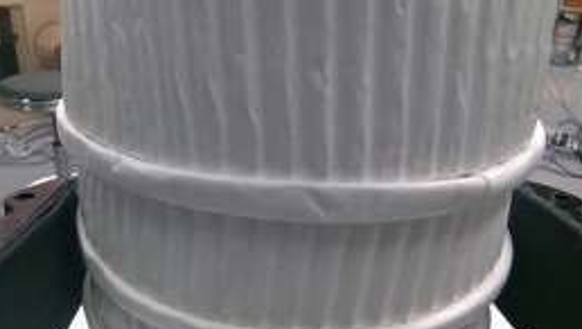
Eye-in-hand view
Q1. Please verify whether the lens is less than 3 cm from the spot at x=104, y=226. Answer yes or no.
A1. no

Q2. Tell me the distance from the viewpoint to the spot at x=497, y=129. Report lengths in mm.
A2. 63 mm

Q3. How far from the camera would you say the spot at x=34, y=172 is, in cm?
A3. 195.4 cm

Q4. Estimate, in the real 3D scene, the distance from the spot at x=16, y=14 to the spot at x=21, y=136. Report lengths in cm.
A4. 60.6 cm

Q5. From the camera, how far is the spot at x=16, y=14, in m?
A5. 2.338 m

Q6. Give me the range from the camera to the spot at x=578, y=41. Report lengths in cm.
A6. 378.6 cm

